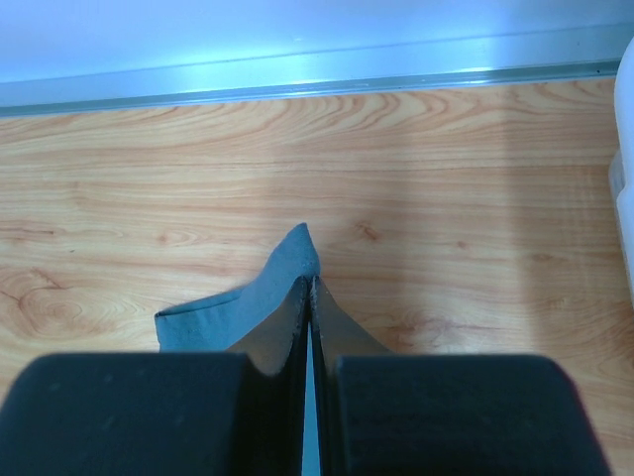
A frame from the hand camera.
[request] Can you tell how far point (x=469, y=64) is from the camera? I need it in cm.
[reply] 24.2 cm
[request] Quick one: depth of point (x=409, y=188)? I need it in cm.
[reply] 23.7 cm
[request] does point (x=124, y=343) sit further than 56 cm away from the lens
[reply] nope
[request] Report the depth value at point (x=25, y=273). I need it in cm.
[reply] 31.1 cm
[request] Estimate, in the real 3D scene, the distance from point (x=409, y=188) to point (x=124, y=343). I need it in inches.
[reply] 9.2 in
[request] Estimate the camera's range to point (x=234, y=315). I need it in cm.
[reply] 26.0 cm
